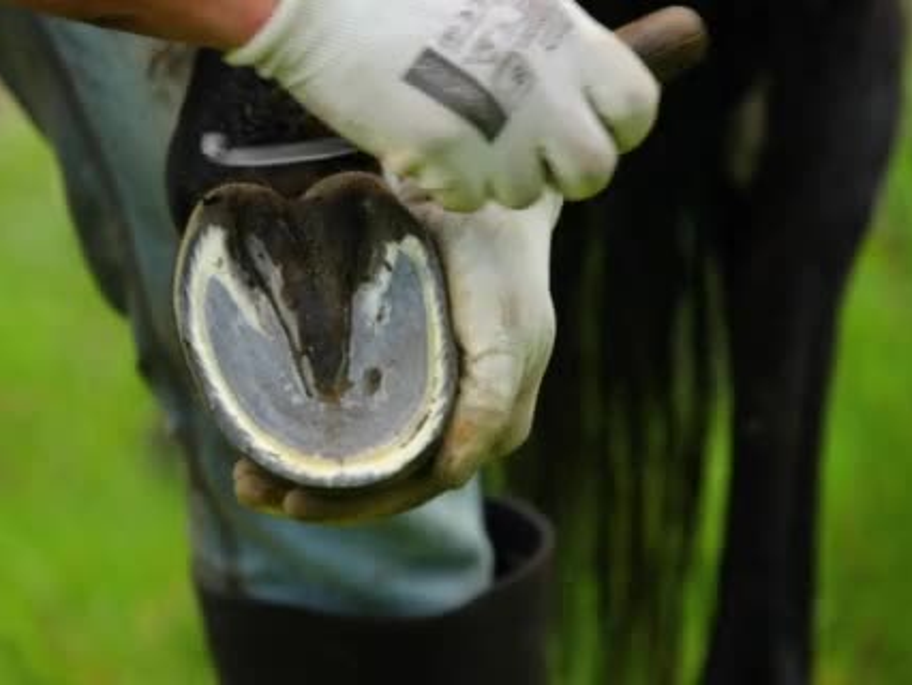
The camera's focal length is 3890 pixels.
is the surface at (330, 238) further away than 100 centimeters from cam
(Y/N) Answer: Y.
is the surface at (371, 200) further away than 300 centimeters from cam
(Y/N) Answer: N.
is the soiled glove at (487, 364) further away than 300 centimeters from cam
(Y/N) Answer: N.
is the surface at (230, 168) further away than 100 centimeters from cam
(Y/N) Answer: Y.
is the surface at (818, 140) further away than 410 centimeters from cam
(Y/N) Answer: N.
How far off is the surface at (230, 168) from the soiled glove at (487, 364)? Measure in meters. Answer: 0.17 meters or so.
